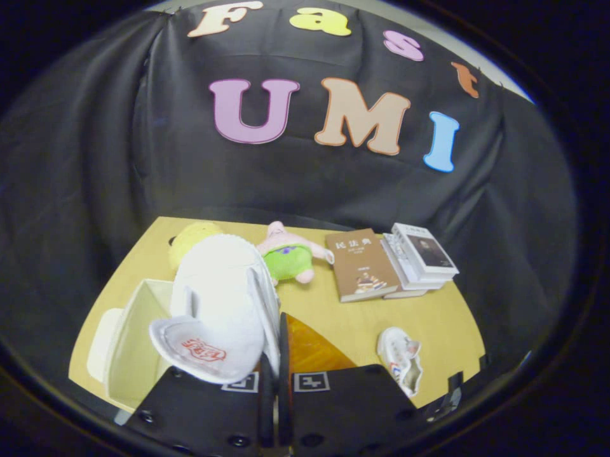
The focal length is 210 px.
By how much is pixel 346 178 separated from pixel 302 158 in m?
0.200

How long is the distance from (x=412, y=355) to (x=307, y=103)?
897 millimetres

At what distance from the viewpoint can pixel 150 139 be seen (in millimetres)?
619

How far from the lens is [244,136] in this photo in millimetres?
685

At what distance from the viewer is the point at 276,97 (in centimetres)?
60.2

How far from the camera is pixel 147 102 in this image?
0.502 m

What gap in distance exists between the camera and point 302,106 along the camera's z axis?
63.2 centimetres

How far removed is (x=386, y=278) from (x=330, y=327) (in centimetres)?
20.7

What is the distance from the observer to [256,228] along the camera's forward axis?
0.751m

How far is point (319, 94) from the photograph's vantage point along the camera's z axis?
1.976 ft

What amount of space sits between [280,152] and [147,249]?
617 mm

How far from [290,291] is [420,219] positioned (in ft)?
2.557

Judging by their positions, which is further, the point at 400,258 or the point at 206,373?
the point at 400,258

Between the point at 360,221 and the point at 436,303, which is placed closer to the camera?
the point at 436,303

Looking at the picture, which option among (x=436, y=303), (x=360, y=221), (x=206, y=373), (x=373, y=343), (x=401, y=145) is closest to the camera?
(x=206, y=373)

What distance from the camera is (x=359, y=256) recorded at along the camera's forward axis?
1.982ft

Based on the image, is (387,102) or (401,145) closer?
(387,102)

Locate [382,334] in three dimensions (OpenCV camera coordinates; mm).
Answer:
(196, 284, 413)

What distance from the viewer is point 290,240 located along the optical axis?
0.518 meters

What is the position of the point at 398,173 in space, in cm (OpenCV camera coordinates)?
(40.4, -26.8, 79.8)

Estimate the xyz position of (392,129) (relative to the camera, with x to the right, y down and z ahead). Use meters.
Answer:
(0.358, -0.446, 0.687)

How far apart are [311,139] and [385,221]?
1.750 feet

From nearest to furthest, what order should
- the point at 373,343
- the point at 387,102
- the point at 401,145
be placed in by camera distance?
1. the point at 373,343
2. the point at 387,102
3. the point at 401,145
